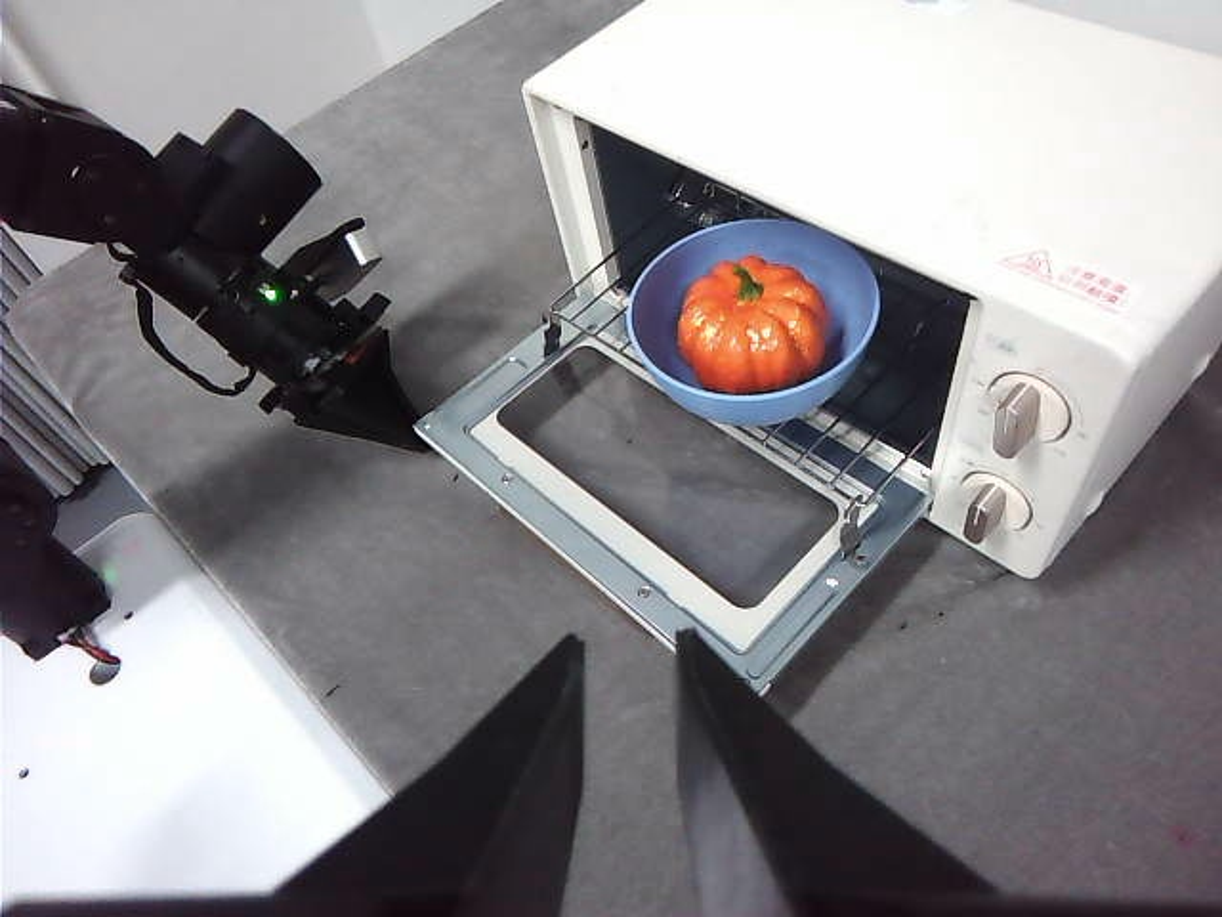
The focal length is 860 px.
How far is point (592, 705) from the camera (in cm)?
48.6
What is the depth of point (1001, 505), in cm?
42.9
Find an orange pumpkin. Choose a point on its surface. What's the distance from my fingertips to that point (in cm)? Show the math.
Where the fingertips would meet: at (633, 662), depth ≈ 12.3 cm
Orange pumpkin: at (753, 319), depth ≈ 45.4 cm
Forward = object depth - fingertip depth = 45.4 - 12.3 = 33.1 cm
Right of the fingertips ≈ 6.6 cm
Down from the fingertips ≈ -10.1 cm
Total distance = sqrt(forward^2 + right^2 + down^2) = sqrt(33.1^2 + 6.6^2 + (-10.1)^2) = 35.2 cm
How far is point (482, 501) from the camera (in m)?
0.580
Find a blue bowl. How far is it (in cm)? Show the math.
Location: (829, 262)
Edges: (652, 372), (867, 264)
Apparent span = sqrt((867 - 652)^2 + (372 - 264)^2) = 241 px
Real span ≈ 12.8 cm
Distance = focal length * real span / apparent span = 860 * 12.8 / 241 = 45.7 cm
